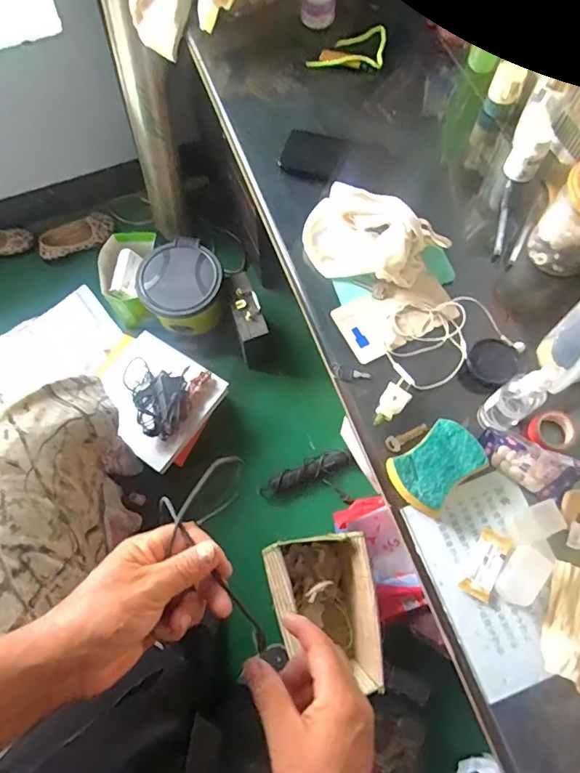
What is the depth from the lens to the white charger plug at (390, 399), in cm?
60.4
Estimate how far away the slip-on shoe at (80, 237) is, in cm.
158.1
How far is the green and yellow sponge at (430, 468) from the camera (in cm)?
56.3
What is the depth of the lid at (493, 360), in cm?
62.0
